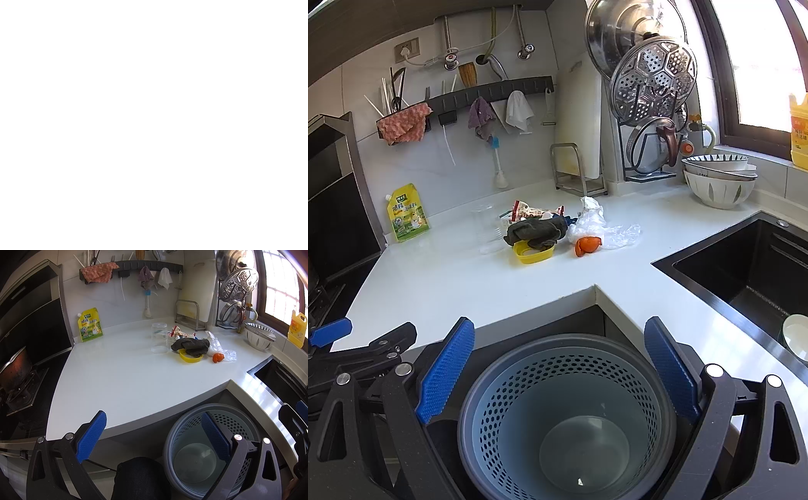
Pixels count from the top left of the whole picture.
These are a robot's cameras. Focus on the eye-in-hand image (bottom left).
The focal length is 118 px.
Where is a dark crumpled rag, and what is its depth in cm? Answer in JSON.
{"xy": [191, 345], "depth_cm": 34.0}
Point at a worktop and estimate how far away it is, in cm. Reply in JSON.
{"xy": [119, 380], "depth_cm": 28.8}
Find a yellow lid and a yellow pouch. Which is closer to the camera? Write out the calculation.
Yellow lid: pixel (189, 359), depth ~ 33.0 cm
Yellow pouch: pixel (89, 325), depth ~ 53.2 cm
Comparison: 33.0 < 53.2
Answer: yellow lid
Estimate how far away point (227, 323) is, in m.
0.556
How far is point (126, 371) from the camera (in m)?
0.321
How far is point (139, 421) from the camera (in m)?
0.211
